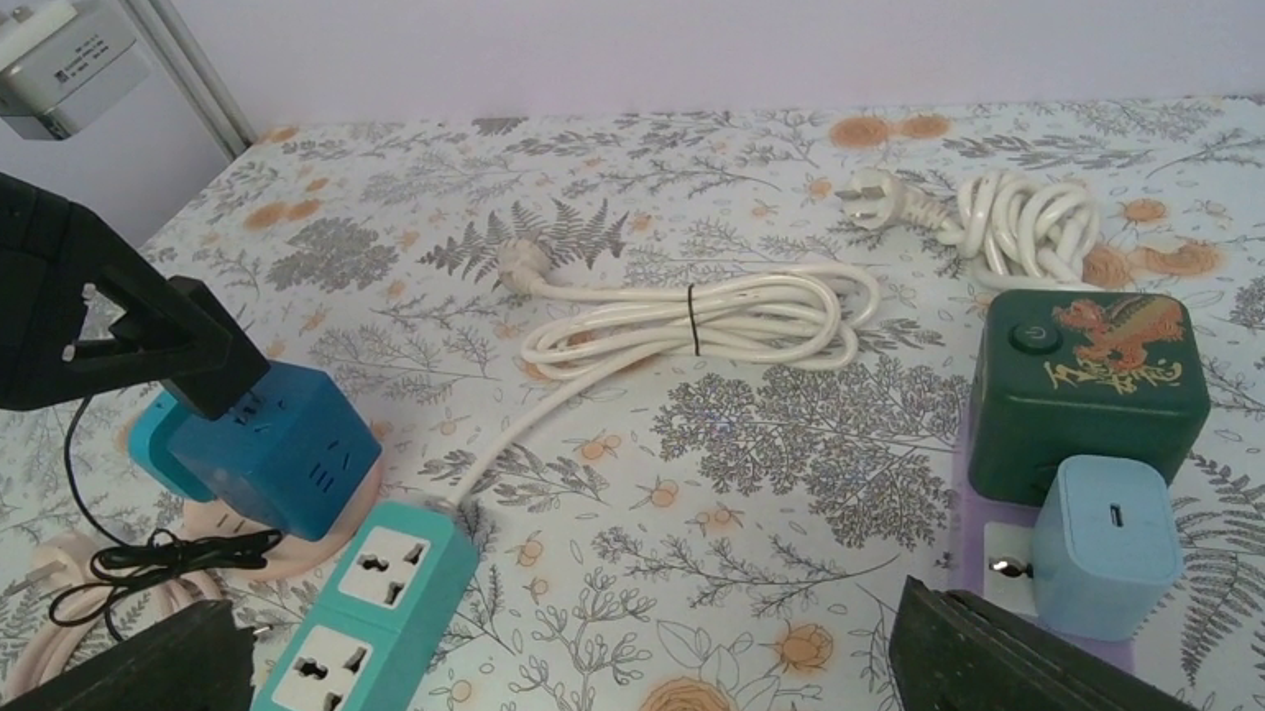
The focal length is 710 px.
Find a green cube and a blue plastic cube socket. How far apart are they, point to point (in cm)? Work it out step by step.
Green cube: pixel (1088, 368), depth ≈ 21.8 cm
Blue plastic cube socket: pixel (1108, 552), depth ≈ 20.0 cm
Difference across the image ≈ 5.4 cm
Depth difference = 21.8 − 20.0 = 1.8 cm
Total distance = √(difference across the image² + depth difference²) = √(5.4² + 1.8²) = 5.7 cm
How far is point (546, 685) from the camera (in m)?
0.291
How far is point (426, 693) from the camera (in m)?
0.301
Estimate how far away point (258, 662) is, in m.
0.333
